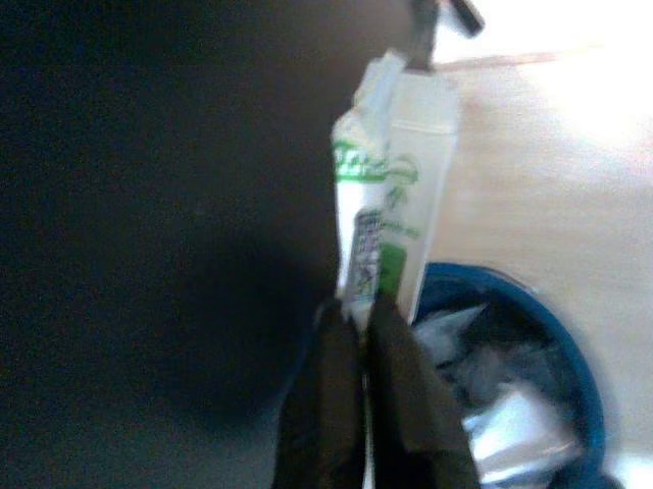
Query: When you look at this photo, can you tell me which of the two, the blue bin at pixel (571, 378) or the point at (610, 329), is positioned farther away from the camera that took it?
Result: point at (610, 329)
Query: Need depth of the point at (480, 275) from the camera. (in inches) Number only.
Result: 18.9
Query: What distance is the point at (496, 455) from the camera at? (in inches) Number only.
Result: 17.2
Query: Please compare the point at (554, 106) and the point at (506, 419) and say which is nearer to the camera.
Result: point at (506, 419)
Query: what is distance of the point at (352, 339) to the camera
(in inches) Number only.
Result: 3.2
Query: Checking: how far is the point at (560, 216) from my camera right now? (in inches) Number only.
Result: 24.0
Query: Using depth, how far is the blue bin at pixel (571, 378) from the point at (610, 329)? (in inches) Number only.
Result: 7.0
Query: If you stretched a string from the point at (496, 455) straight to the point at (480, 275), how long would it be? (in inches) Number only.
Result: 7.5
